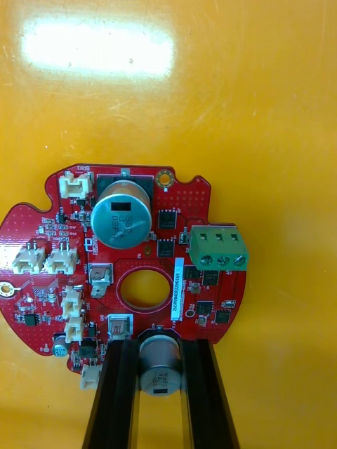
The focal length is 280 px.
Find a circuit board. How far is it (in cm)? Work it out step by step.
Pixel: (126, 266)
Opposite edges: (82, 164), (142, 331)
Size in pixels = √((142 − 82)² + (331 − 164)²) = 177 px
Real size ≈ 6.8 cm
Distance = focal length × real size / size in pixels = 280 × 6.8 / 177 = 10.8 cm
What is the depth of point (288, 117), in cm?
9.1
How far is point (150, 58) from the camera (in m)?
0.09
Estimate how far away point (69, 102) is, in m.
0.09
